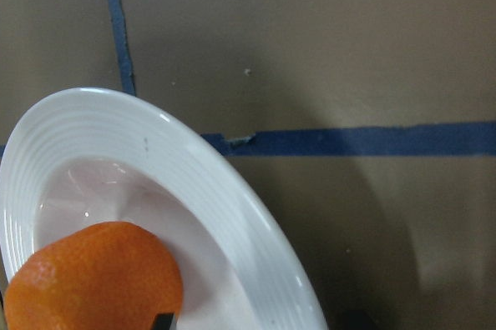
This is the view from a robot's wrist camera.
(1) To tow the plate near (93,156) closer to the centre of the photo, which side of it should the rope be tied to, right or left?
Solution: right
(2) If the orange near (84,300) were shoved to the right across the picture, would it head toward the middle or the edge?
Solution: the middle
